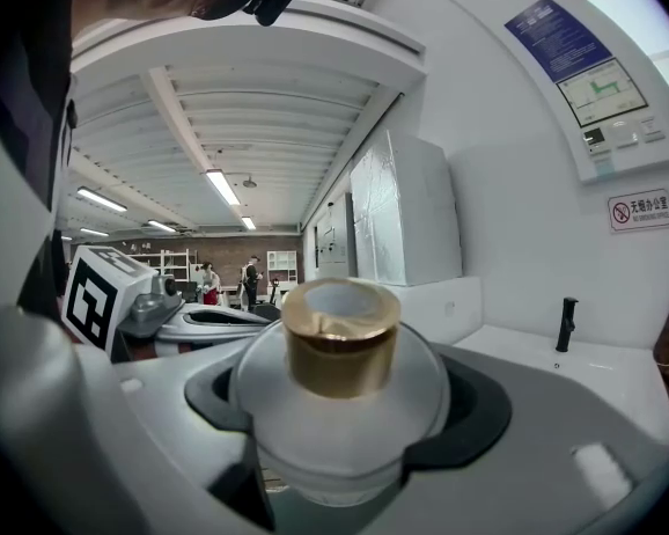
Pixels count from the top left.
Estimate, in the real 3D scene, the distance from point (x=232, y=176) to point (x=442, y=116). No need to be exact. Tell me briefly.
~10 feet
Let me know the depth of point (x=232, y=176). No need to be exact. Tell me briefly.
Roughly 8 feet.
How far is point (x=210, y=156) away from point (x=372, y=118)? No need to be exact. Tell me briefly.
Around 7 feet, point to point.
I'm wondering how far point (x=304, y=163) is from point (x=350, y=181). No need to be exact. Tell me briefly.
Around 3 feet.
What's the camera depth reading for point (x=372, y=118)? No need to be exact. Tell me briefly.
Estimated at 4 feet.
In this picture, how far from the camera is point (x=210, y=156)? No need to be exact. Tell me briefly.
The depth is 6 feet.
